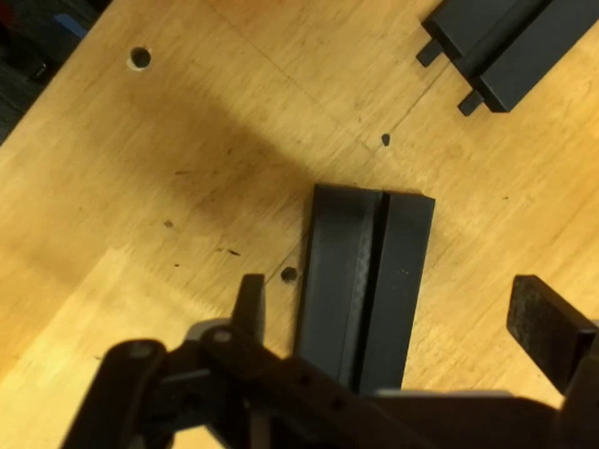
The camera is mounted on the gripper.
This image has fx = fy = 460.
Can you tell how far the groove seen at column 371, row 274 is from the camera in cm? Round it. 26cm
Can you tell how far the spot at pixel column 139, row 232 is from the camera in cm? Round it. 24cm
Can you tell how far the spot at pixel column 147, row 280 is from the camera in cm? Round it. 24cm
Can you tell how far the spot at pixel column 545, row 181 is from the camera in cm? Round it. 27cm
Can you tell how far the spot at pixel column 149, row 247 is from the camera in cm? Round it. 24cm
